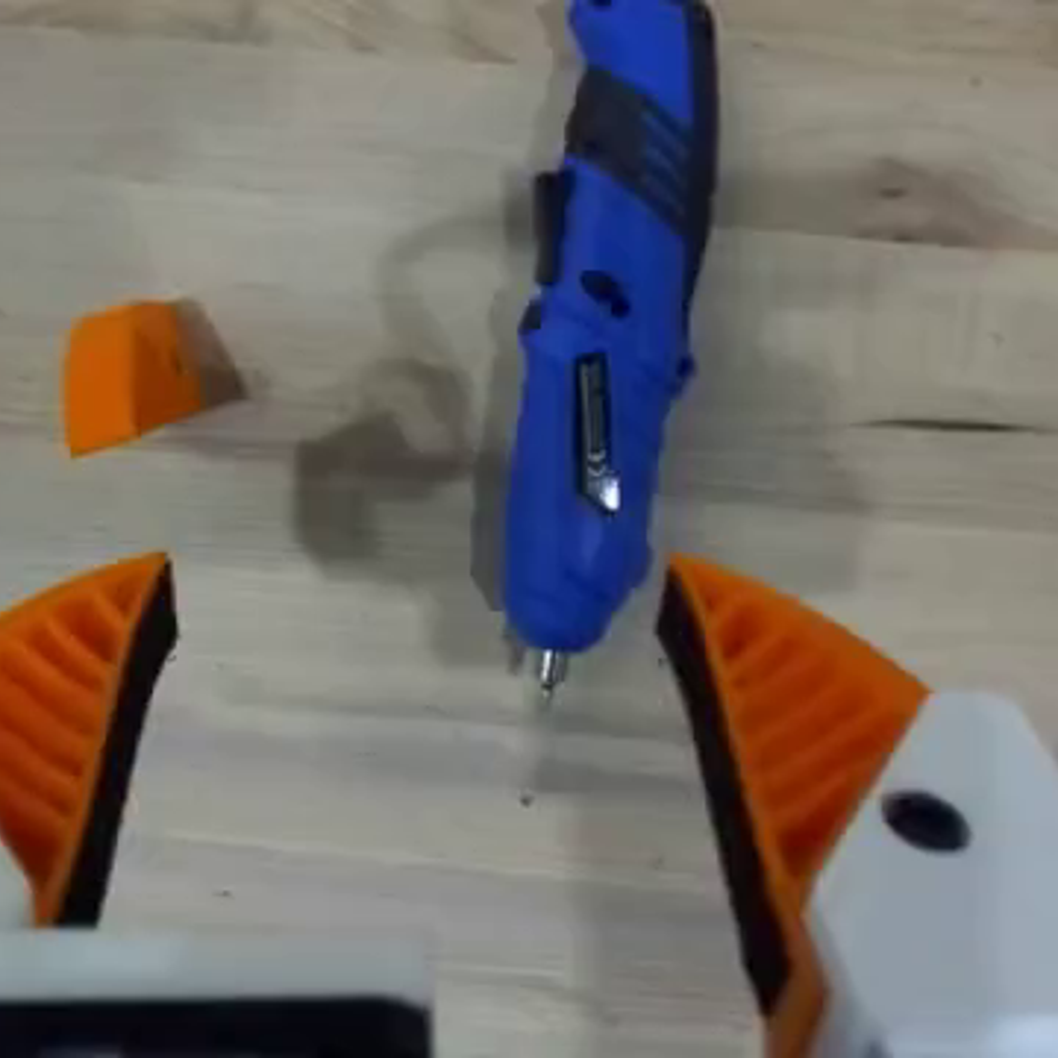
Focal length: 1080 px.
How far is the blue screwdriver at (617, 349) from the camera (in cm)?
33.5
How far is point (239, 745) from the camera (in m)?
0.402
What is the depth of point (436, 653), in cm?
39.1
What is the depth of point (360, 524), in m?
0.383
